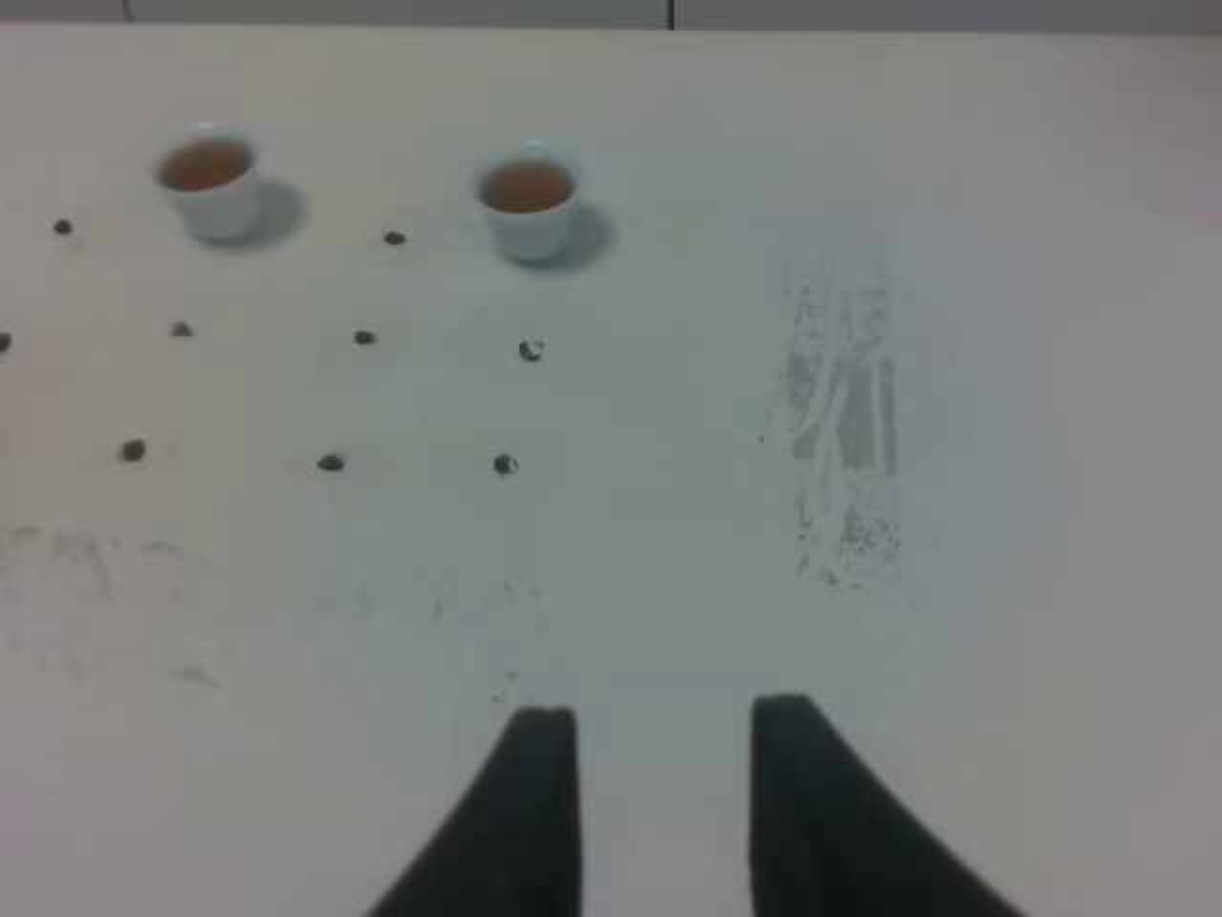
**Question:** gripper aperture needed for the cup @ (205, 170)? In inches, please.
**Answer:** About 1.9 inches

